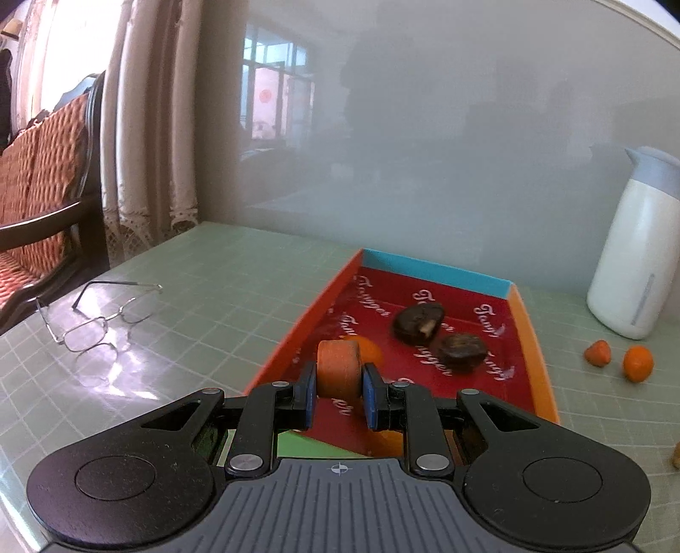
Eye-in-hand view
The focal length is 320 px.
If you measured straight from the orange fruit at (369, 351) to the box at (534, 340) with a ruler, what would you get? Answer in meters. 0.125 meters
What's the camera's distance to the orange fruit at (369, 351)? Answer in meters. 0.220 meters
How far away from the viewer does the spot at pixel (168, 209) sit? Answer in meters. 0.563 meters
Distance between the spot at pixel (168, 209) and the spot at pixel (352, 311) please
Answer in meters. 0.469 meters
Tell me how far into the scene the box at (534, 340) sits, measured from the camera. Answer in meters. 0.202 meters
